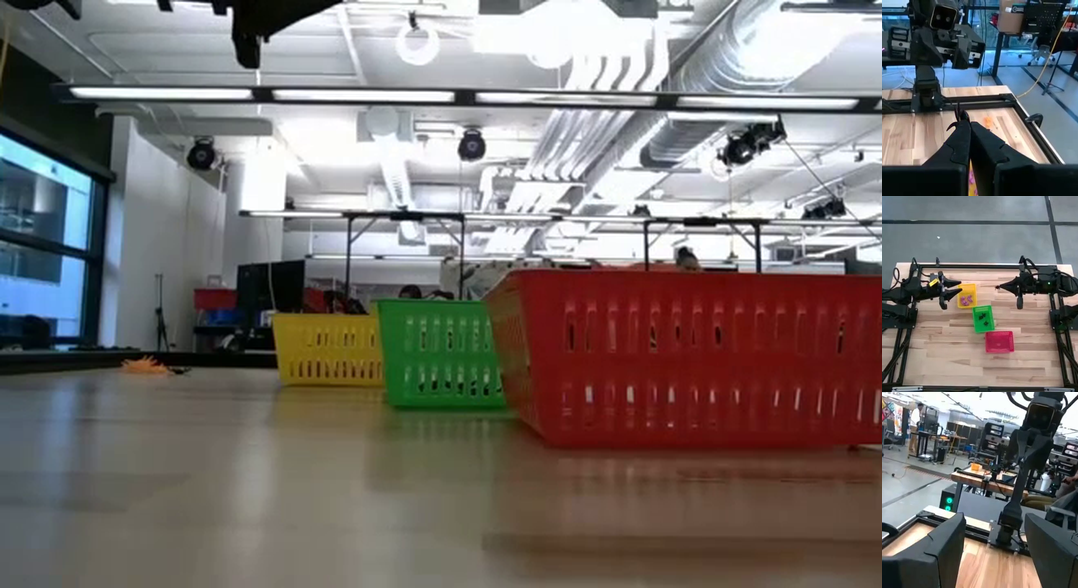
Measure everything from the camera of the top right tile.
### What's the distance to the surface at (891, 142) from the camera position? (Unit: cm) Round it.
approximately 54 cm

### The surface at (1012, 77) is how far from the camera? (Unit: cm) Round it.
approximately 293 cm

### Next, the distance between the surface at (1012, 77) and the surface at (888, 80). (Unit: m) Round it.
approximately 1.90 m

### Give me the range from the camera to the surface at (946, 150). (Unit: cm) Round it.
approximately 7 cm

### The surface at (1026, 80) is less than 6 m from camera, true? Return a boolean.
true

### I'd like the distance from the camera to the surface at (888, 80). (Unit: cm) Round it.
approximately 230 cm

